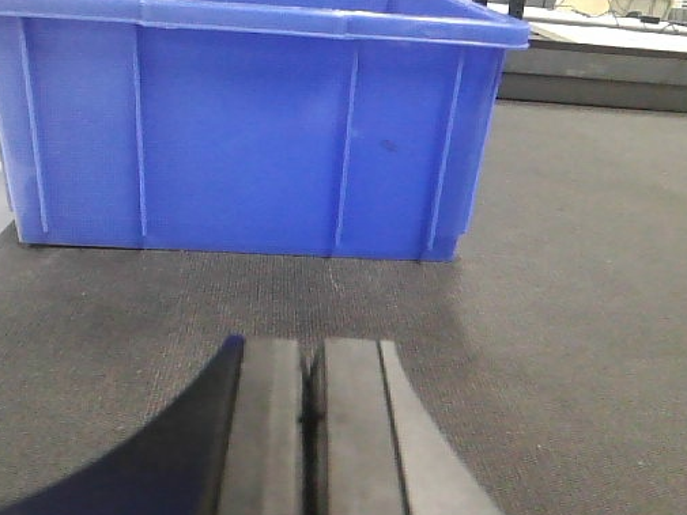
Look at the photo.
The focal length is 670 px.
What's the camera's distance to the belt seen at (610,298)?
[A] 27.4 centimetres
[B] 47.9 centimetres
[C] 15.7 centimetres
[B]
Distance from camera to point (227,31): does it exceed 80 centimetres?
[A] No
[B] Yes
[A]
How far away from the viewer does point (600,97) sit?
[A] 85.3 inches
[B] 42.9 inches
[B]
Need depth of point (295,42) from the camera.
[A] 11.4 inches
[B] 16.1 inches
[B]
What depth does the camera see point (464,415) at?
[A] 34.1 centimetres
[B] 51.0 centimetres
[A]
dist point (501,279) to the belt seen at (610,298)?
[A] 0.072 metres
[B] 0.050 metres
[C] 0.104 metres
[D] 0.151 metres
[A]
